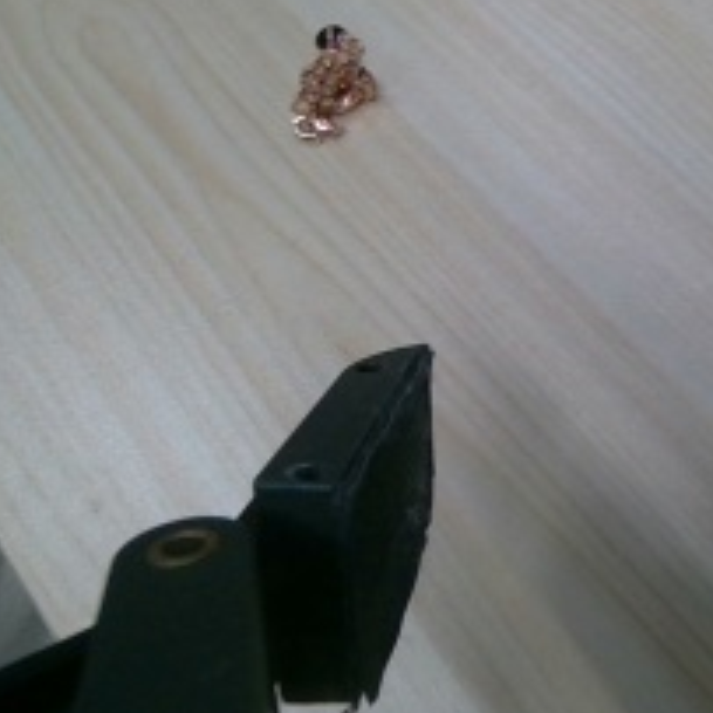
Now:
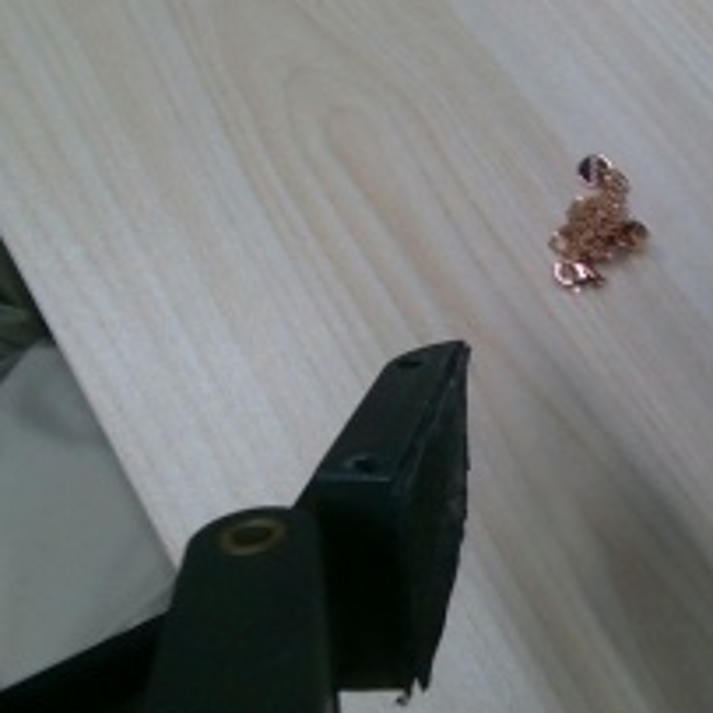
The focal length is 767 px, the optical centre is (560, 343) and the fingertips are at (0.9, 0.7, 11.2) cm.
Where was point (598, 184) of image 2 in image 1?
[334, 49]
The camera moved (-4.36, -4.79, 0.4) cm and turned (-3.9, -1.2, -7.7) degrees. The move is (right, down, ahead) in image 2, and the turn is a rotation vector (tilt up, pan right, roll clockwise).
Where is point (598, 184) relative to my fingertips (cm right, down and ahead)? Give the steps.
Same point in image 1: (334, 49)
Lens distortion: small
Corrected for the turn = (334, 49) rotated by (3.9, 1.2, 7.7) degrees = (391, -38)
Disparity in y = -38 − 184 = -222 px
Pixels from centre = -38 − 343 = -381 px
Depth = (focal length × move down − pixels from centre × move ahead) / disparity = (767 × (-4.79) − (-381) × 0.4) / (-222) = (-3673.93 − (-152.4)) / (-222) = -3521.53 / (-222) = 15.9 cm
Right of the camera = (x − centre x) × depth / focal length = (598 − 560) × 15.9 / 767 = 0.8 cm
Down from the camera = (y − centre y) × depth / focal length = (184 − 343) × 15.9 / 767 = -3.3 cm
Offset = (right, down, depth) − fingertips = (0.8, -3.3, 15.9) − (0.9, 0.7, 11.2) = (-0.1, -4.0, 4.7) cm
Between the fingers? no
